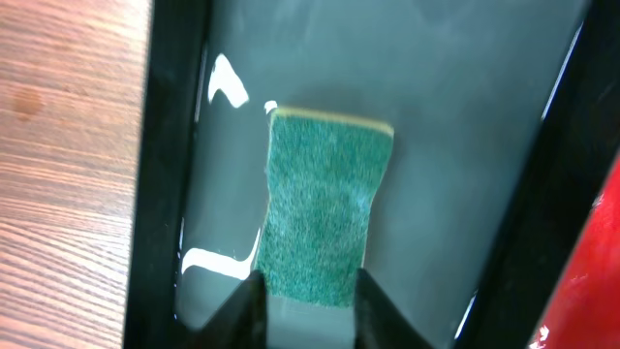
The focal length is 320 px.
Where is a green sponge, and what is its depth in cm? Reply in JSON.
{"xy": [330, 148], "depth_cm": 13.7}
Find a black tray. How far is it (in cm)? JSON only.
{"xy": [575, 144], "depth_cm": 13.4}
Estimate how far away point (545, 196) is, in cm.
14.5
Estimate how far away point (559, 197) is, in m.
0.137
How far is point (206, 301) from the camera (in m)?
0.193
